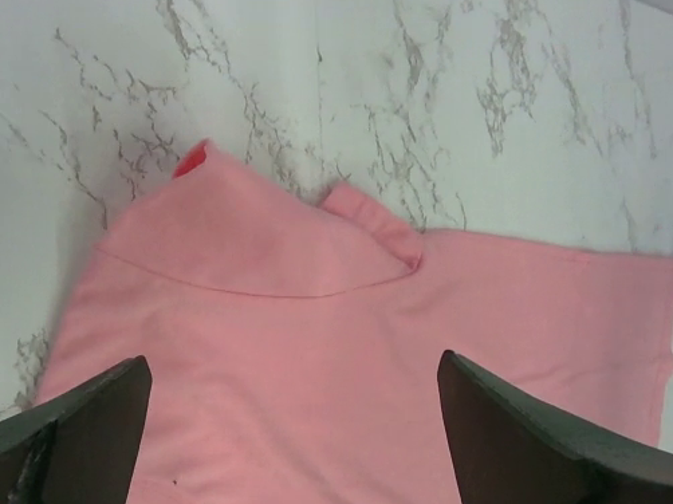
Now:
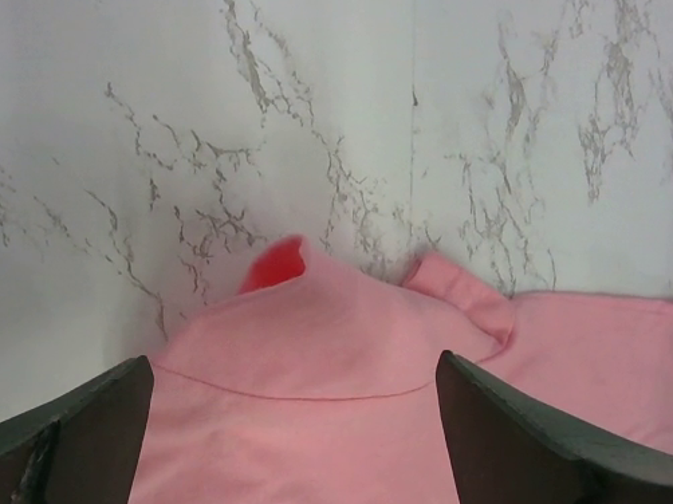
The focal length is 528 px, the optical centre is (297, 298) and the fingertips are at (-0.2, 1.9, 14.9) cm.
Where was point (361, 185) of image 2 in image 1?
[275, 124]
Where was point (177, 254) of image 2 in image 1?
[117, 168]
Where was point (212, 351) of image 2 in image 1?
[143, 240]
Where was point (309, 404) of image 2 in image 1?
[232, 296]
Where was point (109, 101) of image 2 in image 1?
[57, 42]
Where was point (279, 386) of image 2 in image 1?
[204, 276]
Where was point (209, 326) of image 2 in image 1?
[140, 217]
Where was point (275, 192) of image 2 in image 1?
[199, 124]
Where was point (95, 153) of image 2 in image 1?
[48, 83]
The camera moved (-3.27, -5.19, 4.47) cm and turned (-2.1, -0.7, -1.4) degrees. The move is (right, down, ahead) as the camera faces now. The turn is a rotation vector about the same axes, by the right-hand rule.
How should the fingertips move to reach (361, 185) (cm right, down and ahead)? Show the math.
Match in image 1: (275, 124)
Lens distortion: small
Corrected for the turn = (275, 124) rotated by (2.1, 0.7, 1.4) degrees = (286, 102)
Parallax in y = 102 - 185 = -83 px
Pixels from centre = 102 - 298 = -196 px
Depth = (focal length * move down - pixels from centre * move ahead) / parallax = (528 * (-5.19) - (-196) * 4.47) / (-83) = (-2740.32 - (-876.12)) / (-83) = -1864.2 / (-83) = 22.5 cm
Right of the camera = (x - centre x) * depth / focal length = (361 - 297) * 22.5 / 528 = 2.7 cm
Down from the camera = (y - centre y) * depth / focal length = (185 - 298) * 22.5 / 528 = -4.8 cm
Offset = (right, down, depth) - fingertips = (2.7, -4.8, 22.5) - (-0.2, 1.9, 14.9) = (2.9, -6.7, 7.6) cm
Between the fingers? no
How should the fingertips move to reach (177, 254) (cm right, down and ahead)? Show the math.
Match in image 1: (117, 168)
Lens distortion: small
Corrected for the turn = (117, 168) rotated by (2.1, 0.7, 1.4) degrees = (126, 144)
Parallax in y = 144 - 254 = -110 px
Pixels from centre = 144 - 298 = -154 px
Depth = (focal length * move down - pixels from centre * move ahead) / parallax = (528 * (-5.19) - (-154) * 4.47) / (-110) = (-2740.32 - (-688.38)) / (-110) = -2051.94 / (-110) = 18.7 cm
Right of the camera = (x - centre x) * depth / focal length = (177 - 297) * 18.7 / 528 = -4.2 cm
Down from the camera = (y - centre y) * depth / focal length = (254 - 298) * 18.7 / 528 = -1.6 cm
Offset = (right, down, depth) - fingertips = (-4.2, -1.6, 18.7) - (-0.2, 1.9, 14.9) = (-4.0, -3.5, 3.8) cm
Between the fingers? no
